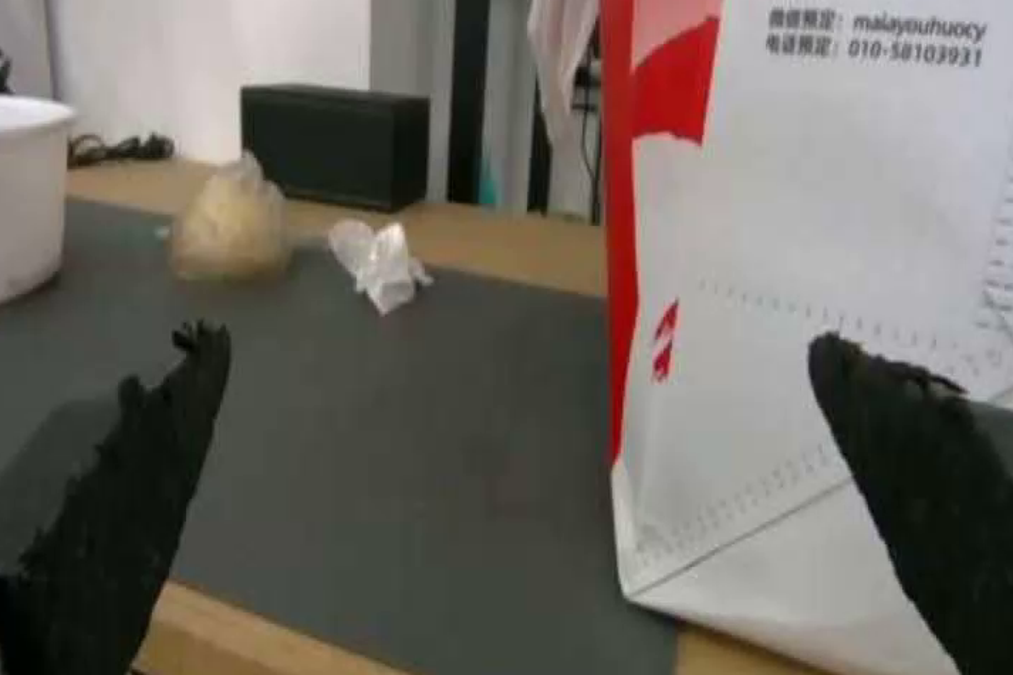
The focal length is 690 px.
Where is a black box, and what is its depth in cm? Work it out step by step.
Location: (343, 147)
Edges: (243, 137), (426, 156)
Apparent span = sqrt((426 - 243)^2 + (156 - 137)^2) = 184 px
True span ≈ 22.6 cm
Depth = focal length * true span / apparent span = 690 * 22.6 / 184 = 84.8 cm
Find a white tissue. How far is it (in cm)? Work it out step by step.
Location: (381, 263)
Edges: (351, 274), (406, 242)
Apparent span = sqrt((406 - 351)^2 + (274 - 242)^2) = 64 px
True span ≈ 4.7 cm
Depth = focal length * true span / apparent span = 690 * 4.7 / 64 = 50.7 cm
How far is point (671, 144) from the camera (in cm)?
24.4
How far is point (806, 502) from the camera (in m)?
0.230
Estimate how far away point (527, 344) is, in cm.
49.4
